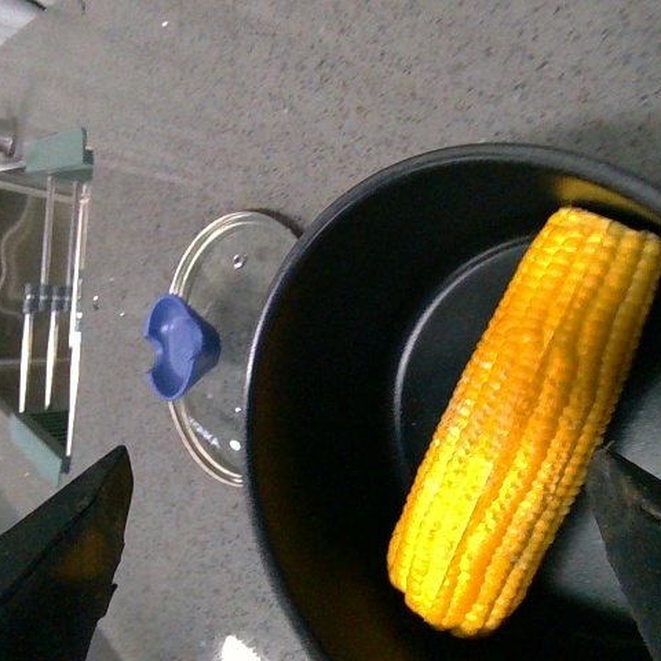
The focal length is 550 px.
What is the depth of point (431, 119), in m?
0.25
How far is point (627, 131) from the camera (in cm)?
18.6
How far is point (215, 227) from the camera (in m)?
0.37
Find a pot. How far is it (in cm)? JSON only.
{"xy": [302, 415], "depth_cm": 23.2}
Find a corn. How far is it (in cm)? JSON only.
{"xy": [522, 415], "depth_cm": 17.4}
